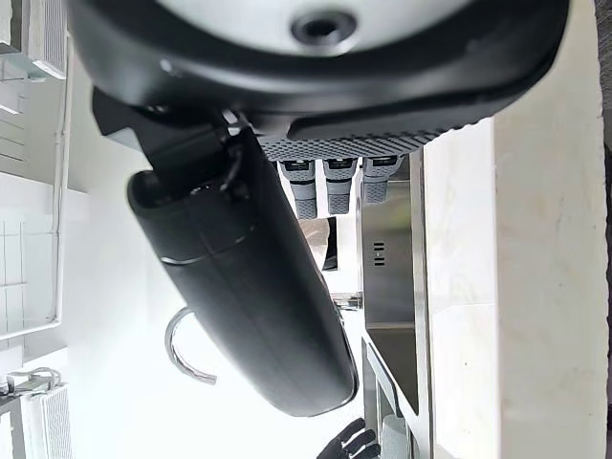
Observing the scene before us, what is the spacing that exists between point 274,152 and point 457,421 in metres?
0.218

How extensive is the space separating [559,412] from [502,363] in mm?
37

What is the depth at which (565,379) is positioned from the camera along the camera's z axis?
15.0 centimetres

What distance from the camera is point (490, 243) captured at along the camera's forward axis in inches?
6.27

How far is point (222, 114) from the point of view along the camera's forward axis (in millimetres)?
55

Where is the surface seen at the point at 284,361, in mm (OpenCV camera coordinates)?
(-5, 31, 73)

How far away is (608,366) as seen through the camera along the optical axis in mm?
154

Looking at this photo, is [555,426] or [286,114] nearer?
[286,114]

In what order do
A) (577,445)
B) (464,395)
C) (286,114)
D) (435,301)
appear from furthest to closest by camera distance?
(435,301), (464,395), (577,445), (286,114)

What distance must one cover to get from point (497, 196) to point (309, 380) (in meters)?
0.141

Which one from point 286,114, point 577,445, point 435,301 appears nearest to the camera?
point 286,114

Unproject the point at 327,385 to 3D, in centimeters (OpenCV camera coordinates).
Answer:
(0.6, 4.3, 8.4)

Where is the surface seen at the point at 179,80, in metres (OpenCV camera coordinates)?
(-0.020, -0.025, 0.046)

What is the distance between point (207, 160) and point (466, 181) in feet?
0.579

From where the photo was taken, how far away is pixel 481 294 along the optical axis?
0.169 m

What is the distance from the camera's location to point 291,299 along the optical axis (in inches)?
2.52

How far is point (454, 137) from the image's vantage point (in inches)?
7.66

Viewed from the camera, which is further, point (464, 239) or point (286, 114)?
point (464, 239)

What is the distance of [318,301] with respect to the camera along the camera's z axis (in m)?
0.070

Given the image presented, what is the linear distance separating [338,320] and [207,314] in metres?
0.036

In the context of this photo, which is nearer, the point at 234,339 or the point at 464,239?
the point at 234,339

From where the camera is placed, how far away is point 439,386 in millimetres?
229

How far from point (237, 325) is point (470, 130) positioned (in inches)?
7.16
